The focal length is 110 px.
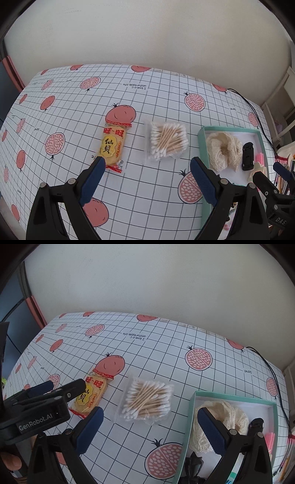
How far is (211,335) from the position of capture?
0.27m

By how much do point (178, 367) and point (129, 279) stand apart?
36.7cm

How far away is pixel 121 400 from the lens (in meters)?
0.19

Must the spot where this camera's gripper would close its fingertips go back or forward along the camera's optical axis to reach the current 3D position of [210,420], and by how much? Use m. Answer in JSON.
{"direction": "back", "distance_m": 0.051}

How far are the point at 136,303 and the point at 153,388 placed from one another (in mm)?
366

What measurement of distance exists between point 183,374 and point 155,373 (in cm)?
5.4

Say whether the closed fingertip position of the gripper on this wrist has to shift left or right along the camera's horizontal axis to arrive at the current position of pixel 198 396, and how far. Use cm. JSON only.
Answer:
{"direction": "right", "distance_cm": 7.6}

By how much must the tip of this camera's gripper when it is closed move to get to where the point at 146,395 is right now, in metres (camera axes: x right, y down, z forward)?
(-0.006, -0.004, 0.040)

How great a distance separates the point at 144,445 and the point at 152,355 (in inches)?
6.93

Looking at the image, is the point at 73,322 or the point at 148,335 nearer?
the point at 148,335

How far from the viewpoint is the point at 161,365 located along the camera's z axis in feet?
0.75

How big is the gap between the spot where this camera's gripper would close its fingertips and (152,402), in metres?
0.04

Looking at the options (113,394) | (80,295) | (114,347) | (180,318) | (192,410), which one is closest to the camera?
(192,410)

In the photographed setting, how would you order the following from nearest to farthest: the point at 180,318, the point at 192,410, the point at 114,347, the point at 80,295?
the point at 192,410 → the point at 114,347 → the point at 180,318 → the point at 80,295

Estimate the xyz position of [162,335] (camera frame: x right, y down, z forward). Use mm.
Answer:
(33, -98, 279)

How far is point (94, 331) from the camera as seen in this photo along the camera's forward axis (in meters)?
0.32

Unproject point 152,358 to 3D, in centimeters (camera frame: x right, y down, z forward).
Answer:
(0.6, -3.2, 23.9)

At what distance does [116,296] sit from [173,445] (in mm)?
521

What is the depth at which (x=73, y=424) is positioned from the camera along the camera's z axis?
0.17 metres

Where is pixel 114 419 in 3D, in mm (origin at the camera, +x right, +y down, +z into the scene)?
(-59, 76, 175)

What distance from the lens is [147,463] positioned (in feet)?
0.44

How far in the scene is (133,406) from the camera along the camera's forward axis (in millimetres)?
162

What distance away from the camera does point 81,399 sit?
16.6cm

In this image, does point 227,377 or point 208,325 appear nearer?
point 227,377

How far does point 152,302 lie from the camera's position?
1.169ft

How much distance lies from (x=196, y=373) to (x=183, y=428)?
110mm
